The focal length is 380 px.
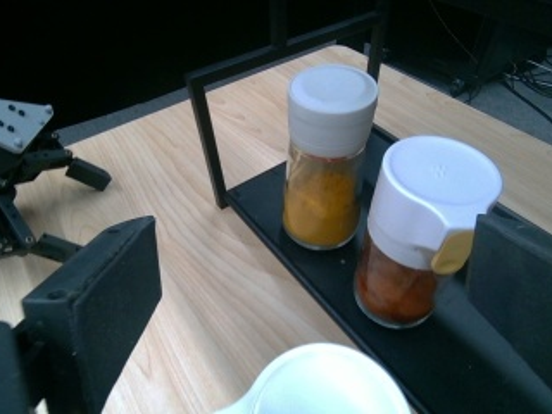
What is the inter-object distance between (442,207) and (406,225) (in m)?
0.021

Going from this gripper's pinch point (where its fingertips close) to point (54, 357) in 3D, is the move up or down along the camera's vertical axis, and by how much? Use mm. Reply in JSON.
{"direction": "down", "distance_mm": 18}

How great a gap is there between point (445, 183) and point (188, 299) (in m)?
0.216

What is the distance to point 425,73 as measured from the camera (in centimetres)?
170.7

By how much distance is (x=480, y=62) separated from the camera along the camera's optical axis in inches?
58.16

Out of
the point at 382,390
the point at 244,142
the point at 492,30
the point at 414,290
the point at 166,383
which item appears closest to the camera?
the point at 382,390

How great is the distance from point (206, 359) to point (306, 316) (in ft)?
0.268

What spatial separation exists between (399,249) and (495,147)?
30.5 cm

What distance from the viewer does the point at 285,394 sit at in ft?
0.437

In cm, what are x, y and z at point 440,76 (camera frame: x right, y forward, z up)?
(73.1, 165.1, 57.8)

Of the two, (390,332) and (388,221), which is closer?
(388,221)

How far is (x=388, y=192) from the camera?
7.49 inches

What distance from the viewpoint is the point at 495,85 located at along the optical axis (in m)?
1.670

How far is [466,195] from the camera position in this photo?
17.9 centimetres

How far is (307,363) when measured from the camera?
0.462ft

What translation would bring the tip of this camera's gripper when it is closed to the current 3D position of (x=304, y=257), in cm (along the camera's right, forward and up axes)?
(1.5, 20.1, -3.6)

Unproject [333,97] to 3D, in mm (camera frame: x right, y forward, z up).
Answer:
(35, 227, 66)

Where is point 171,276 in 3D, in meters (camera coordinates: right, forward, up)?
(-0.090, 0.323, -0.060)

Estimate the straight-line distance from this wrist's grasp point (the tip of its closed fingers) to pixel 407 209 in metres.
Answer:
0.091

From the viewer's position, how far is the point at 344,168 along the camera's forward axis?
254mm

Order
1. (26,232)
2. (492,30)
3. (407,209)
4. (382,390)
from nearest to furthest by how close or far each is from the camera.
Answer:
(382,390)
(407,209)
(26,232)
(492,30)

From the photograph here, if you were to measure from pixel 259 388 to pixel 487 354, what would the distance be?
195mm

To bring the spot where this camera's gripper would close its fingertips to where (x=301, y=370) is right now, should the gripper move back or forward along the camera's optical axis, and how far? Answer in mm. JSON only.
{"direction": "forward", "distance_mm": 27}

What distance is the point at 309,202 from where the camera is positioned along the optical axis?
27.9cm

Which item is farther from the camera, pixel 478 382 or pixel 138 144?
pixel 138 144

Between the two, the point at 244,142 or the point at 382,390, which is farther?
the point at 244,142

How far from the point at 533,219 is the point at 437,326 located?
170 millimetres
